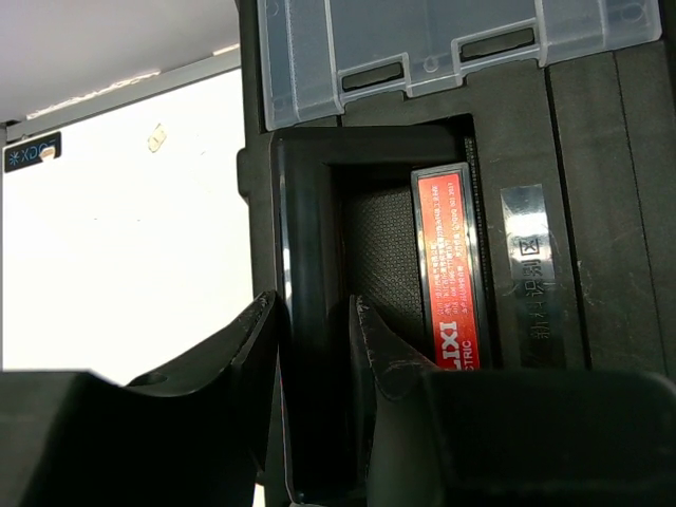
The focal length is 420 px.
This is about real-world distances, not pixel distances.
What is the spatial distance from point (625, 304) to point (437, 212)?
2.50 inches

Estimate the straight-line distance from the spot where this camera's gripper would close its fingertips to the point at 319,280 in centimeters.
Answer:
1.4

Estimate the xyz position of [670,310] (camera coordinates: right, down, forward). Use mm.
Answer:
(100, 15, 121)

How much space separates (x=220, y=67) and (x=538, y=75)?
400mm

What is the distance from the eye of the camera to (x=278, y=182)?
14.4cm

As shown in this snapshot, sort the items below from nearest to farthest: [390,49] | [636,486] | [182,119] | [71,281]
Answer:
[636,486] → [390,49] → [182,119] → [71,281]

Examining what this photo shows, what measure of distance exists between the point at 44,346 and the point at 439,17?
1.866 feet

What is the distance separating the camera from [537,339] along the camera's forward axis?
0.429 feet

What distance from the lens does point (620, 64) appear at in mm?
128

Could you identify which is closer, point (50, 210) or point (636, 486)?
point (636, 486)

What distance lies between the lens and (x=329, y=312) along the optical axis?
138 mm

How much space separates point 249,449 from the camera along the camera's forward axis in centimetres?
8.8

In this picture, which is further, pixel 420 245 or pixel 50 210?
pixel 50 210

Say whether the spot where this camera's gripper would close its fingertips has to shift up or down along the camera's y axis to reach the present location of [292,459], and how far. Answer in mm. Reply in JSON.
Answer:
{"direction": "down", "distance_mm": 49}

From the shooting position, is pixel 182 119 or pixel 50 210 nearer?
pixel 182 119

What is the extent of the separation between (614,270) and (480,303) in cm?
4.1

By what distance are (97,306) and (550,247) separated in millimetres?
493

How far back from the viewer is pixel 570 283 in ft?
0.425

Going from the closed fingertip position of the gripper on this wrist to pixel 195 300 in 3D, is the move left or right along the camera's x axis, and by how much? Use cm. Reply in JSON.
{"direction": "left", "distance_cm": 13.4}

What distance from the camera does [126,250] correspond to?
473mm

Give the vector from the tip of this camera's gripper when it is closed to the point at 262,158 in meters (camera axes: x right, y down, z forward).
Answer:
(-0.021, -0.055, 0.013)

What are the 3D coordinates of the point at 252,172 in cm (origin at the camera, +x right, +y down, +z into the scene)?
(-3.0, -3.3, 16.4)

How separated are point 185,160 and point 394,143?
1.197 ft

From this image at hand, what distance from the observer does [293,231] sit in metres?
0.141

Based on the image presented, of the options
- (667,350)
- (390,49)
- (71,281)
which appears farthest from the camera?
(71,281)

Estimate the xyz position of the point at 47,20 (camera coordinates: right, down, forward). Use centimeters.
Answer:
(-28.2, -23.6, 40.8)

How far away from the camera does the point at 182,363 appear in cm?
8.4
